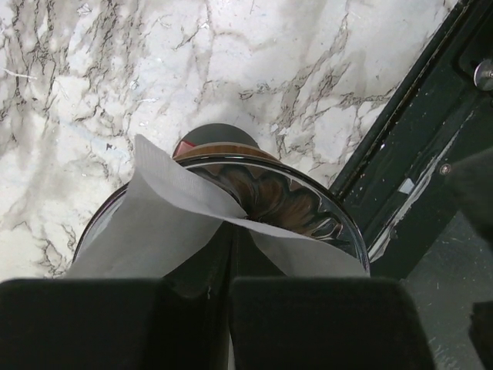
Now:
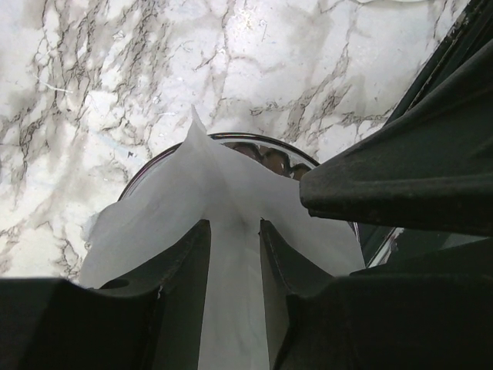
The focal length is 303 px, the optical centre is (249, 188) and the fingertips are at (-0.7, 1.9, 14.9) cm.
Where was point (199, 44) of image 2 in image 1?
[178, 18]
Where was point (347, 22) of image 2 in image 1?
out of view
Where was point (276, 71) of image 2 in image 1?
[267, 48]
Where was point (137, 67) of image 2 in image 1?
[109, 47]
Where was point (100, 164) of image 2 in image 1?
[76, 158]
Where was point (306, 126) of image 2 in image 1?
[301, 109]
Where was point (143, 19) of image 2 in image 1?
out of view
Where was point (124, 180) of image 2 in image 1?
[104, 175]
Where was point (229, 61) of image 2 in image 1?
[213, 37]
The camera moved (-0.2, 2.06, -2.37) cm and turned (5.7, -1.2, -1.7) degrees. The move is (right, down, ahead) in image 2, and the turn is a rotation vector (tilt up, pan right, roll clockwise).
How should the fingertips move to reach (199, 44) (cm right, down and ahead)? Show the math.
In image 1: (178, 18)
Lens distortion: small
Corrected for the turn = (178, 18) rotated by (-5.7, 1.2, 1.7) degrees = (192, 54)
Parallax in y = 54 - 44 = 10 px
Pixels from centre = 54 - 188 = -134 px
Depth = (focal length * move down - pixels from centre * move ahead) / parallax = (303 * 2.06 - (-134) * (-2.37)) / 10 = (624.18 - 317.58) / 10 = 306.6 / 10 = 30.7 cm
Right of the camera ≈ -5.1 cm
Down from the camera ≈ -14.7 cm
From the fingertips = (right, down, depth) - fingertips = (-5.1, -14.7, 30.7) - (-0.7, 1.9, 14.9) = (-4.4, -16.6, 15.8) cm
Between the fingers? no
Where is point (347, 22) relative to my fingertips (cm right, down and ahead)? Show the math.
In image 1: out of view, so can't triangulate
Depth by eye ≈ 30.1 cm
Right of the camera ≈ 9.9 cm
Down from the camera ≈ -16.7 cm
From the fingertips = (right, down, depth) - fingertips = (9.9, -16.7, 30.1) - (-0.7, 1.9, 14.9) = (10.6, -18.6, 15.2) cm
Between the fingers? no
